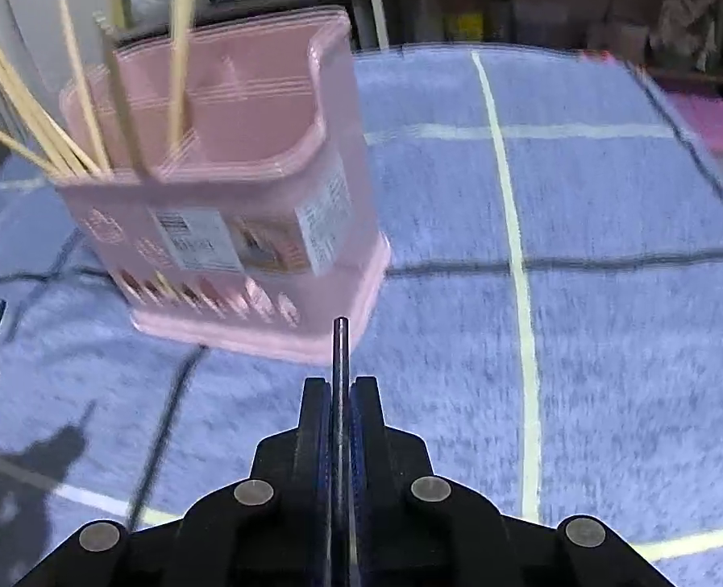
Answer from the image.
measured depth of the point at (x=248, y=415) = 22.5 cm
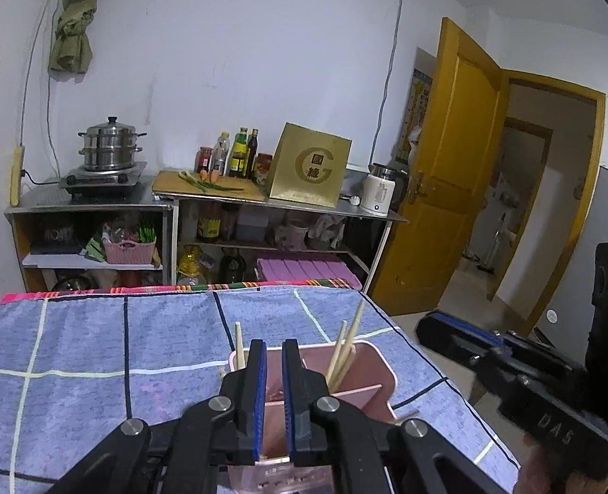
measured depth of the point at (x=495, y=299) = 267.1 cm
